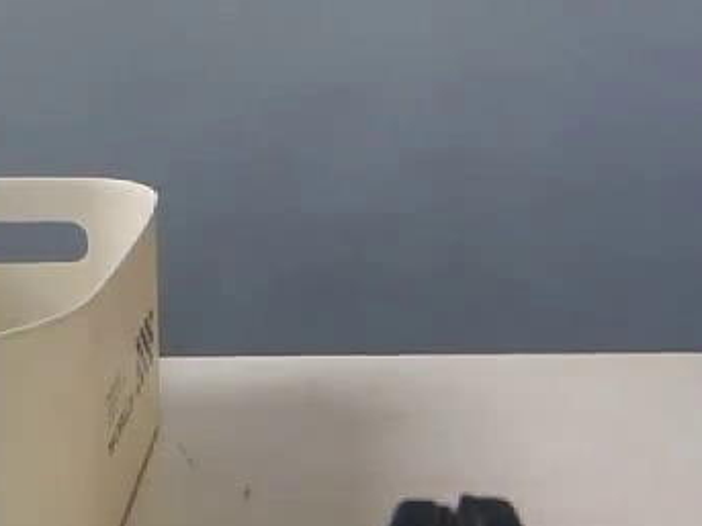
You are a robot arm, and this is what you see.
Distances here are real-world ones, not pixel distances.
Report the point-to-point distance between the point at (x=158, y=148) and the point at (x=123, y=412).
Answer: Roughly 49.0 centimetres.
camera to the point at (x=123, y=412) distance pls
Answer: About 50.1 centimetres from the camera.
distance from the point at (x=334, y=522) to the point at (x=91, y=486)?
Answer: Estimated: 12.5 centimetres.
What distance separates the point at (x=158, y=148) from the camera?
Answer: Looks like 95.4 centimetres.
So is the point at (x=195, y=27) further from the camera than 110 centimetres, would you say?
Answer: no
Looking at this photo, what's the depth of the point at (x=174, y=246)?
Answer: 98.7 centimetres.
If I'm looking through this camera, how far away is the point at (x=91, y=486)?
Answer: Around 45.9 centimetres.
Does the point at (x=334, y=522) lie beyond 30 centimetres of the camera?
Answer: yes
